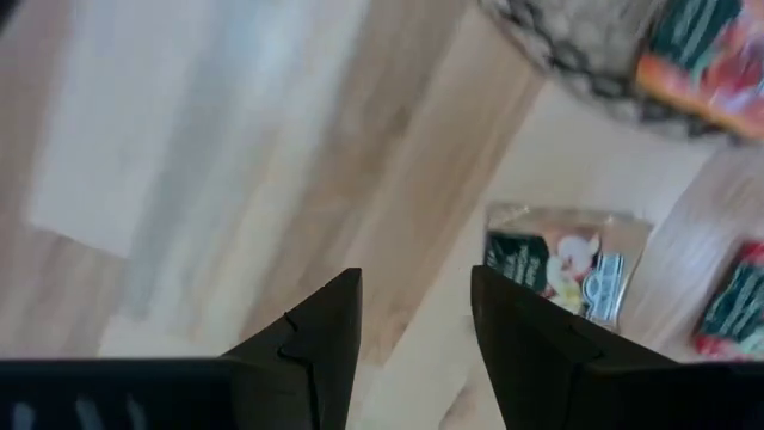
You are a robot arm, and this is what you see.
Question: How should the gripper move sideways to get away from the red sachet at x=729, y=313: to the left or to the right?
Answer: Left

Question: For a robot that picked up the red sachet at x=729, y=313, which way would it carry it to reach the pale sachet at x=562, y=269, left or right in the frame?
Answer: Left

